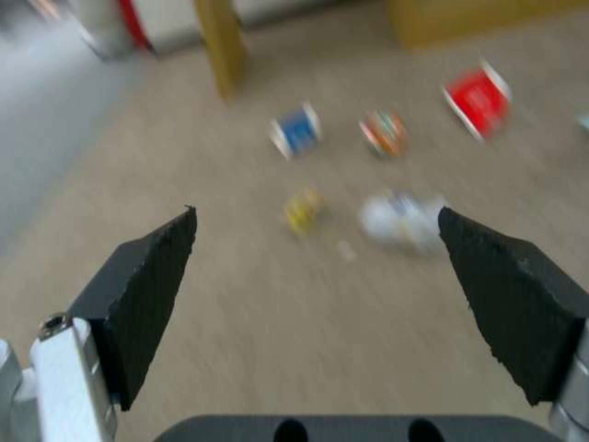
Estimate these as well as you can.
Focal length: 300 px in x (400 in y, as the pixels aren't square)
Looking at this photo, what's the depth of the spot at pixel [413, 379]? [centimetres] 40.7 centimetres
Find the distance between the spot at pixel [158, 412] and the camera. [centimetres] 45.6 centimetres
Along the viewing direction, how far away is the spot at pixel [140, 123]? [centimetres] 109.8 centimetres
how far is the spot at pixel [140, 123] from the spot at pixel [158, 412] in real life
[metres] 0.888 metres
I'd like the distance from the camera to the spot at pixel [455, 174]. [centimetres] 60.6 centimetres
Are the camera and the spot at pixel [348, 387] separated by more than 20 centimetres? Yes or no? Yes
